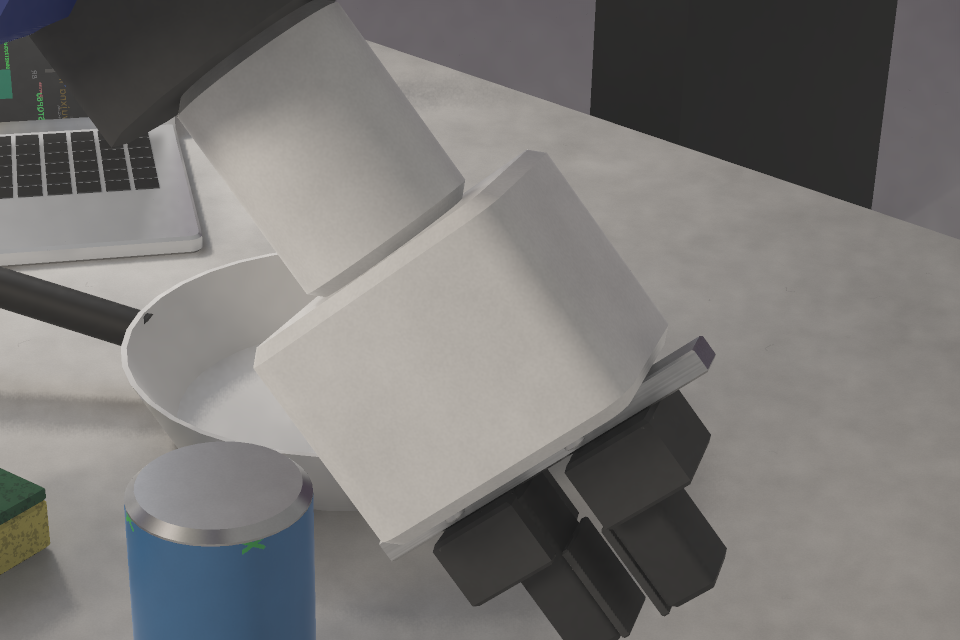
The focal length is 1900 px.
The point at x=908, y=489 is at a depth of 966 mm.
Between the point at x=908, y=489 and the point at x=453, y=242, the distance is 620 mm.
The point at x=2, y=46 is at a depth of 1328 mm.
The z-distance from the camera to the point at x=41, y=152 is 1314 mm.
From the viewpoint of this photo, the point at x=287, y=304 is 1094 mm away.
